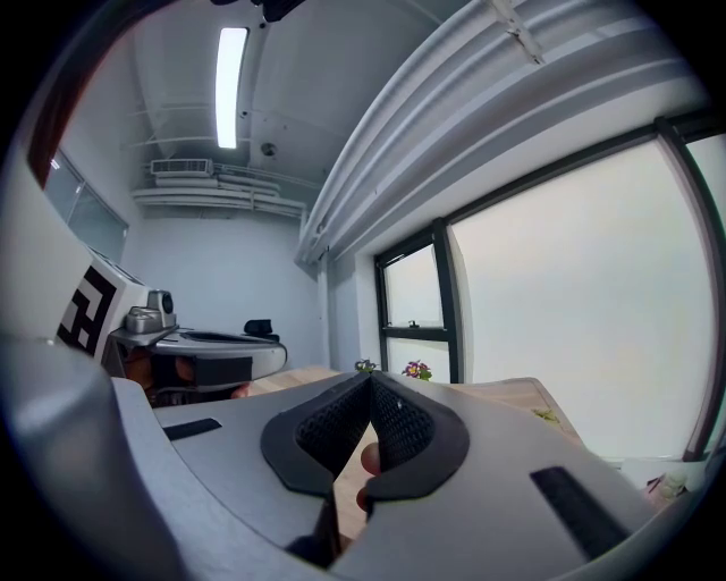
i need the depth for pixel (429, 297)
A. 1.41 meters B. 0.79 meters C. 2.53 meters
A.
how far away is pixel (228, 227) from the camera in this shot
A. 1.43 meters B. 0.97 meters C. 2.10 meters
C.
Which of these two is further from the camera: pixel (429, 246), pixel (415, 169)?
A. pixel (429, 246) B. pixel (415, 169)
A.
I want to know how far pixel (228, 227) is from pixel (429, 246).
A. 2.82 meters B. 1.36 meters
A.
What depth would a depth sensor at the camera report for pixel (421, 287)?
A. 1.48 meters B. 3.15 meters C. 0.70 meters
A.
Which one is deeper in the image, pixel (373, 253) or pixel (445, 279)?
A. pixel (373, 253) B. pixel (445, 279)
A.
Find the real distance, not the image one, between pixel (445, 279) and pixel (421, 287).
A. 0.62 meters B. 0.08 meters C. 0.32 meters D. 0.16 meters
C.
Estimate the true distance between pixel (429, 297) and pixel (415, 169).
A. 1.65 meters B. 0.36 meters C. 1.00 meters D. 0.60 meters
C.
